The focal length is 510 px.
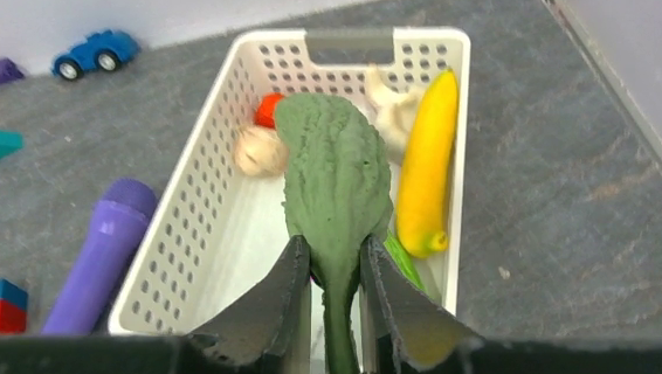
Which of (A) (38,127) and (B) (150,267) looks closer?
(B) (150,267)

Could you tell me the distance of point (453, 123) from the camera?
40.0cm

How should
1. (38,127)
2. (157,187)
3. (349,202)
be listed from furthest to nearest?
(38,127), (157,187), (349,202)

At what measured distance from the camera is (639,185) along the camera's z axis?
40.0 cm

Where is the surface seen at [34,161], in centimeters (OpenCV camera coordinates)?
(-31.3, -2.7, 53.8)

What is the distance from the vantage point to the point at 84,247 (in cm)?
41.0

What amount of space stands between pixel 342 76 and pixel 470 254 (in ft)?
0.66

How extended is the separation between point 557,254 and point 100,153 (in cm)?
44.6

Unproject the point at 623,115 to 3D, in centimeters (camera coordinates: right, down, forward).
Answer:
(26.3, -6.5, 44.5)

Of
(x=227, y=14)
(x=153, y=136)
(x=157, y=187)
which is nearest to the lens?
(x=157, y=187)

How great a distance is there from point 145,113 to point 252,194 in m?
0.18

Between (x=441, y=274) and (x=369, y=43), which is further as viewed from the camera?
(x=369, y=43)

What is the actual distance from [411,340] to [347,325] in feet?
0.16

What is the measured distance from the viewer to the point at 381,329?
0.08 meters

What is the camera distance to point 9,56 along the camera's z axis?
0.64 meters

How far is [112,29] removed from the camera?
627 millimetres

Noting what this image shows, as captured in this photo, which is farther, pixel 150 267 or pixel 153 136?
pixel 153 136

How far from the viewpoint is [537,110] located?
0.46 metres

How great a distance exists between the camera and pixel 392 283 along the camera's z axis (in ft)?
0.34

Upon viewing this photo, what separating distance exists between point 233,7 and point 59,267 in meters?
0.36

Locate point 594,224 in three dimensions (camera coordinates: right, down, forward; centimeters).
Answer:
(20.5, 2.9, 38.5)

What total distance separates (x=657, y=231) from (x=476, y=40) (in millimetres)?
263

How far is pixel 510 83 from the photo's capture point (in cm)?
48.7
